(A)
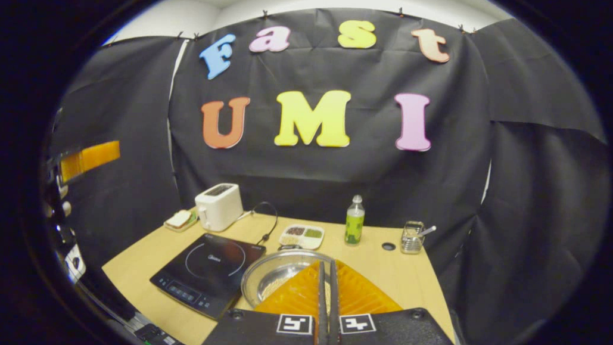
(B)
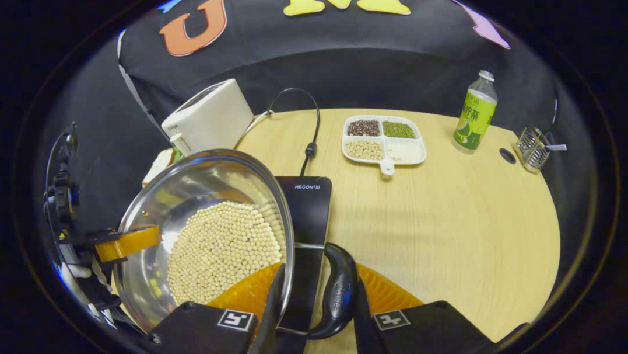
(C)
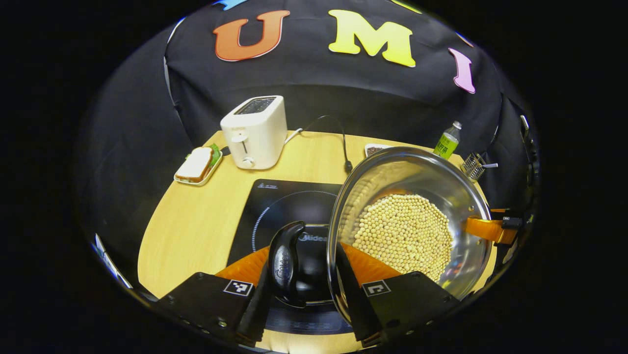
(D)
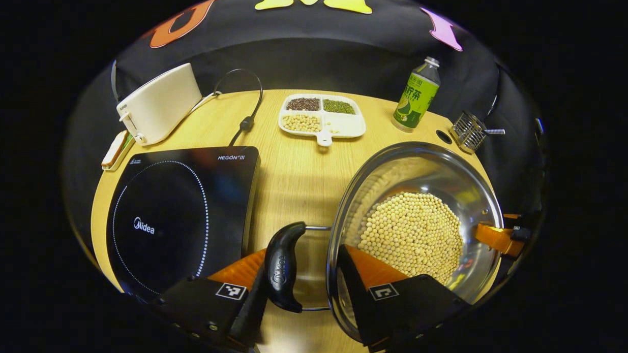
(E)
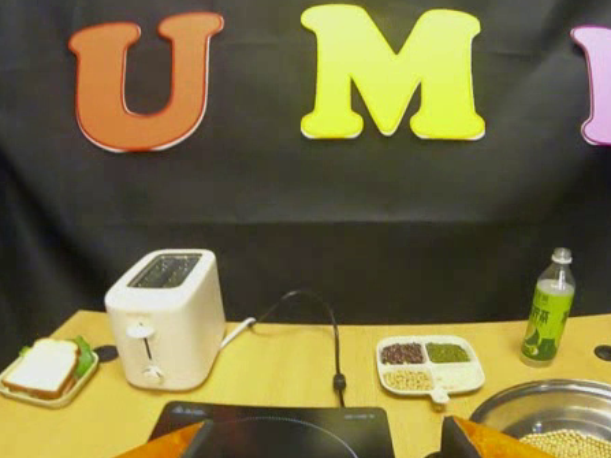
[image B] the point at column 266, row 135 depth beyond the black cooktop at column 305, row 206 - 229 mm
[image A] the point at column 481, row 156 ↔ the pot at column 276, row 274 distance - 1048 mm
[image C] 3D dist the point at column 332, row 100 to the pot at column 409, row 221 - 513 mm
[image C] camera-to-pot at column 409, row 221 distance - 193 mm
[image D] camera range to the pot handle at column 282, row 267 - 92 mm
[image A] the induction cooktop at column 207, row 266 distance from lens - 446 mm
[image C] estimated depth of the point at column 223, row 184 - 348 mm
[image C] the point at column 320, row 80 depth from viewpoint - 447 mm
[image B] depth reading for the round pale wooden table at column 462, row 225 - 216 mm
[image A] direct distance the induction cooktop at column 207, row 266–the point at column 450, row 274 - 1268 mm
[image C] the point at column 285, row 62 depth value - 385 mm
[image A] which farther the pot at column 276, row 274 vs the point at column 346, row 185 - the point at column 346, row 185
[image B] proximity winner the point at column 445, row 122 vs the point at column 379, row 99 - the point at column 445, row 122
